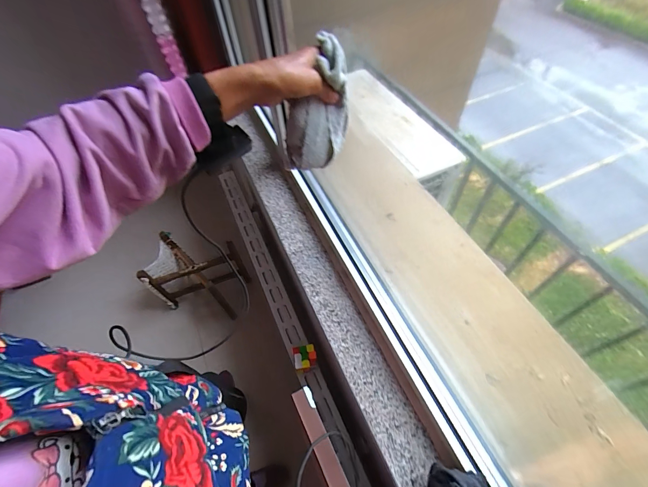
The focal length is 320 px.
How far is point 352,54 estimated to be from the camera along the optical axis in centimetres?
163.3

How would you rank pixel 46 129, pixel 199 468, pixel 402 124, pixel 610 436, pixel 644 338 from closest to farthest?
pixel 199 468 < pixel 46 129 < pixel 610 436 < pixel 644 338 < pixel 402 124

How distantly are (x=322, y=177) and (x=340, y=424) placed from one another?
625mm

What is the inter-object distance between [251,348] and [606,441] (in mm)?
1184

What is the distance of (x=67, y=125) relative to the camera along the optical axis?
0.284m

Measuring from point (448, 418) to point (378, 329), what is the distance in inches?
7.67

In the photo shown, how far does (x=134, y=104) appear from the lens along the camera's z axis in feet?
1.000

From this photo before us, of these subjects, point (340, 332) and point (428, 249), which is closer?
point (340, 332)

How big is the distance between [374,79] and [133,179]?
4.030 ft

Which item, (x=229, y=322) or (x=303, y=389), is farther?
(x=229, y=322)

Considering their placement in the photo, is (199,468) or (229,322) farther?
(229,322)

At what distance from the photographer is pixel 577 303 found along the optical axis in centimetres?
108.1

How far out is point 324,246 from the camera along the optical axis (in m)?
0.783

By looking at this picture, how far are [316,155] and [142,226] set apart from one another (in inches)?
51.47

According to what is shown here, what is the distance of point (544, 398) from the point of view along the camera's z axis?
59.0 centimetres

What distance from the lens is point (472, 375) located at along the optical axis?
610mm

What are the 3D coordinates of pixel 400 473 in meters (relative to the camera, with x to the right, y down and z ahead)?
(0.127, 0.382, 0.526)

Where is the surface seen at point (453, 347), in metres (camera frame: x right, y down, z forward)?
(0.263, 0.211, 0.643)

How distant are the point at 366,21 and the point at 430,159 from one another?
0.677 m

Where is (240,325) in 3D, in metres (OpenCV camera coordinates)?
(-0.373, 0.368, 1.419)

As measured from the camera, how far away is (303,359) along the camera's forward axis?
793mm

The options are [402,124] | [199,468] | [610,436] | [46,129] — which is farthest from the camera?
[402,124]

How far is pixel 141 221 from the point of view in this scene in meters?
1.449
